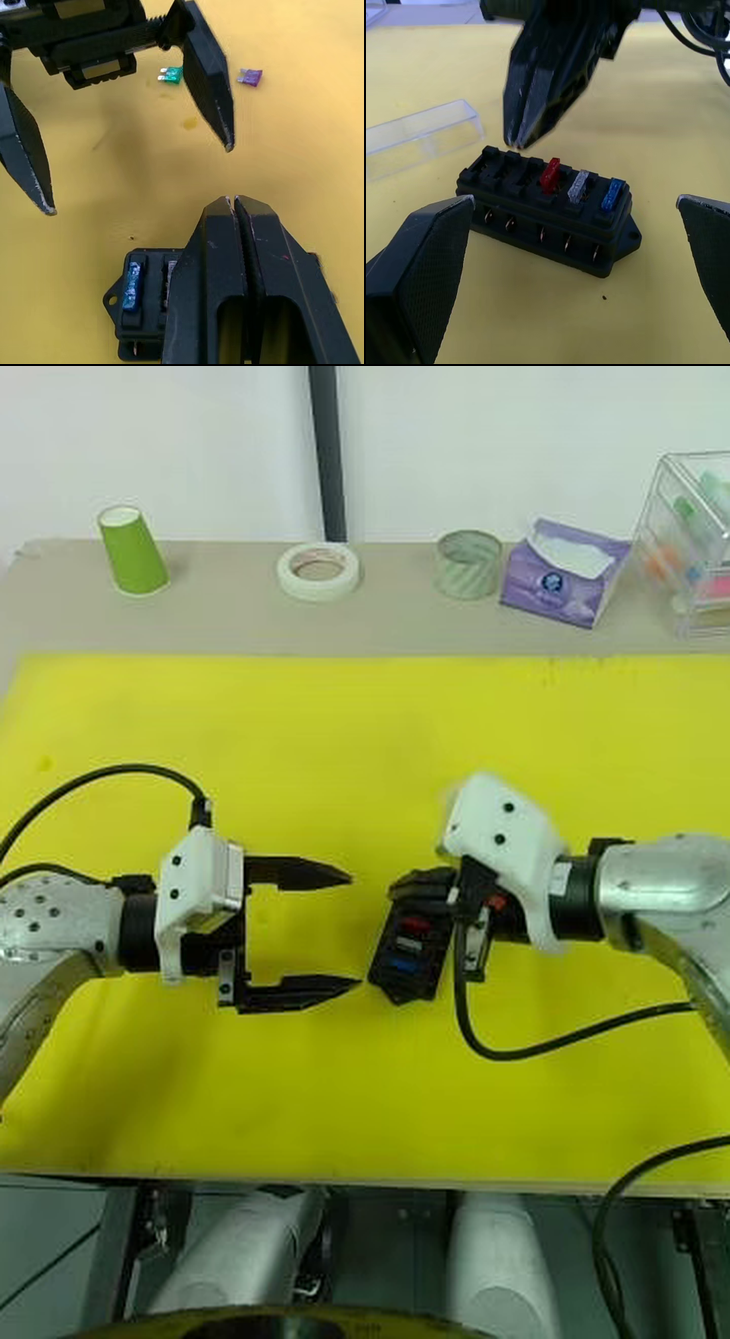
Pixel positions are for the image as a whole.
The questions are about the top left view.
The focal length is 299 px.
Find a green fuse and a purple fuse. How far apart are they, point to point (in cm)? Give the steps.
Green fuse: pixel (170, 74), depth: about 23.1 cm
Purple fuse: pixel (249, 76), depth: about 23.6 cm
Gap in the image plane: about 6.3 cm
Depth gap = 23.6 - 23.1 = 0.5 cm
Distance = sqrt(gap in the image plane^2 + depth gap^2) = sqrt(6.3^2 + 0.5^2) = 6.3 cm
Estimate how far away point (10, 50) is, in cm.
11.9
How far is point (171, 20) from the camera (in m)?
0.14
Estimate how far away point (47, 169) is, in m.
0.12
